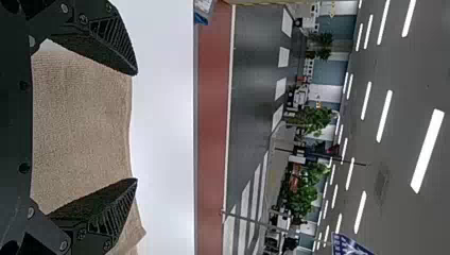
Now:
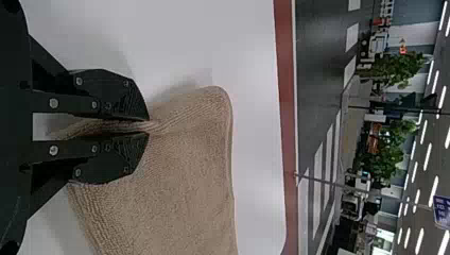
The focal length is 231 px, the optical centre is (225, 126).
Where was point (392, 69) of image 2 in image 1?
[310, 119]
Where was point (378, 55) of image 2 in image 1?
[300, 106]
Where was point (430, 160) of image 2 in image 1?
[336, 200]
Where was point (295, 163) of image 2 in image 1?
[223, 200]
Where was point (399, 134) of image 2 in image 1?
[315, 175]
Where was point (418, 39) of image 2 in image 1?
[329, 98]
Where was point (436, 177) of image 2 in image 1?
[340, 215]
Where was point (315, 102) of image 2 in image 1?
[246, 143]
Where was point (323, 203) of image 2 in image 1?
[247, 240]
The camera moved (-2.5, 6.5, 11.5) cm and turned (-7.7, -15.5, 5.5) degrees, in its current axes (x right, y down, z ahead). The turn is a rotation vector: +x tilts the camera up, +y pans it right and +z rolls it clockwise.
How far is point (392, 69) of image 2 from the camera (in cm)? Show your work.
Match in image 1: (310, 119)
Lens distortion: small
With the camera's turn undone = (310, 119) rotated by (7.7, 15.5, -5.5) degrees = (390, 71)
Shift in x = 390 - 392 = -2 px, too small to triangulate
Depth ≈ 750.7 cm
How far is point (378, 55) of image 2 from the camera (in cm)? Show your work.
Match in image 1: (300, 106)
Lens distortion: small
With the camera's turn undone = (300, 106) rotated by (7.7, 15.5, -5.5) degrees = (376, 57)
Shift in x = 376 - 378 = -2 px, too small to triangulate
Depth ≈ 800.3 cm
